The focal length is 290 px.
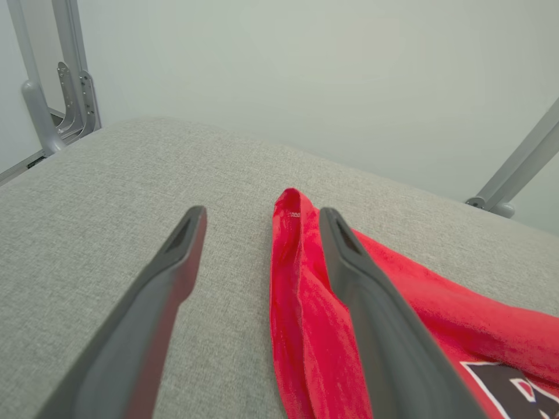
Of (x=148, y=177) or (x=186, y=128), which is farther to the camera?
(x=186, y=128)

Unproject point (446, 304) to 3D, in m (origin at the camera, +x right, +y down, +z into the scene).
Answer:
(0.112, 0.063, 0.202)

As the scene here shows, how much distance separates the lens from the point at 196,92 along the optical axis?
2.073 feet

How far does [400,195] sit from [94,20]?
2.409 ft

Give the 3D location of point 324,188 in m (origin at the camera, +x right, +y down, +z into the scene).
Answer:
(0.047, -0.022, 0.307)

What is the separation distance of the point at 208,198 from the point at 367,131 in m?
0.456

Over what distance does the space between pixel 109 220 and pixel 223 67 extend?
19.18 inches

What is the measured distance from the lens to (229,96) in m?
0.620

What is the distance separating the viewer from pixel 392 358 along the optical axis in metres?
0.065

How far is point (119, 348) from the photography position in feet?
0.186

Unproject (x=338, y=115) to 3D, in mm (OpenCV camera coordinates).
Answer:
(121, -196, 597)

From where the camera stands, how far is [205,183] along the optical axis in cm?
26.8

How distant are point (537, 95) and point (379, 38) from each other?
0.937 ft

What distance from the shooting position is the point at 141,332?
62mm

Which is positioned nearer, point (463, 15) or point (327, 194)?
point (327, 194)

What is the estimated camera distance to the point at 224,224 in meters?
0.233

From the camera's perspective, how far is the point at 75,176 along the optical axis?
0.801 ft

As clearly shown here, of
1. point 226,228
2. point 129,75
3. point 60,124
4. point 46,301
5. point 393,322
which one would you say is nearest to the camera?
point 393,322

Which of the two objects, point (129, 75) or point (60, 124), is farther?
point (60, 124)

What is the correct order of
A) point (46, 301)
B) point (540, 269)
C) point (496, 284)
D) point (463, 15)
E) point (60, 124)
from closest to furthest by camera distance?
point (46, 301), point (496, 284), point (540, 269), point (463, 15), point (60, 124)

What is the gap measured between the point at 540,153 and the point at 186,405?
0.719m

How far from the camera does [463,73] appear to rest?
1.656ft

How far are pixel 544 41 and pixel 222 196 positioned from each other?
0.567 m
